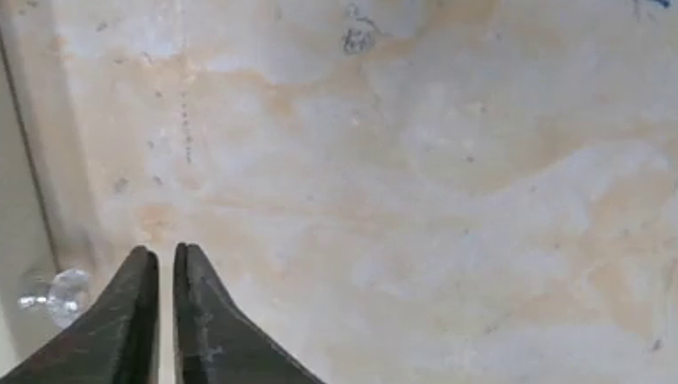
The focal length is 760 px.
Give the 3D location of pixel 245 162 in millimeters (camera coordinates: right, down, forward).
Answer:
(-25, -8, 203)

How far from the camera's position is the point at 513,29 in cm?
16.7

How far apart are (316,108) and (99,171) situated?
7.3 cm

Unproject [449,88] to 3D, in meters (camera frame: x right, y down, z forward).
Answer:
(0.024, -0.023, 0.177)

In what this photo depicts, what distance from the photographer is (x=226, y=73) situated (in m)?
0.189

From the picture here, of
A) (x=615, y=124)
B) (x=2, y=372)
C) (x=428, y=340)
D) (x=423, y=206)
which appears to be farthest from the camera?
(x=2, y=372)

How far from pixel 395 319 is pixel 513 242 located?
0.042 metres

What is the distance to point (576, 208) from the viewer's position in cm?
18.5

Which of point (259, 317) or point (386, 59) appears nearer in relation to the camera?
point (386, 59)

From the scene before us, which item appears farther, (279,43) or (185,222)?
(185,222)

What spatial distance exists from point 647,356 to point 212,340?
139mm

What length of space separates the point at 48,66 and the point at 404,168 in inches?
3.99

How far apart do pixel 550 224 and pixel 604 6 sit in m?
0.053

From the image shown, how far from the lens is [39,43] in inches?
7.84

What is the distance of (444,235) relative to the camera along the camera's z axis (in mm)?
198

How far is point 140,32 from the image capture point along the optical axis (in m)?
0.189

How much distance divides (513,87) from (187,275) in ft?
0.287

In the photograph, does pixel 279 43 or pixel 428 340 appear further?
pixel 428 340

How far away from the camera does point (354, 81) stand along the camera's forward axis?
18.2 centimetres

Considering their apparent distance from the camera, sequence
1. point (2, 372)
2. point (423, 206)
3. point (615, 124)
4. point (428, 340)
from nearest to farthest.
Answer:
point (615, 124) → point (423, 206) → point (428, 340) → point (2, 372)

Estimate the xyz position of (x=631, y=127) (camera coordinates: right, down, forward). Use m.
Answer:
(0.059, -0.014, 0.172)

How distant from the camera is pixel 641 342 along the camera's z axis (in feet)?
0.655

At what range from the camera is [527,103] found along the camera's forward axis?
0.573ft
